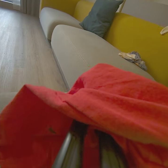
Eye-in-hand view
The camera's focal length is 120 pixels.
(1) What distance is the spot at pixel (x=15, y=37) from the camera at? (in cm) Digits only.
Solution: 146.3
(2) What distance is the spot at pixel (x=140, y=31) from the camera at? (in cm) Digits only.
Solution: 97.4
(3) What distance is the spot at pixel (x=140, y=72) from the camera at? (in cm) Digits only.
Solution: 72.8
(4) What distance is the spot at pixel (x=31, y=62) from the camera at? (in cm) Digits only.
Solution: 111.1
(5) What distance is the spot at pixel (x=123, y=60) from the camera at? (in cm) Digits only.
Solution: 79.5
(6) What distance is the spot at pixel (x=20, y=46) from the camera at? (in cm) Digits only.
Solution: 130.1
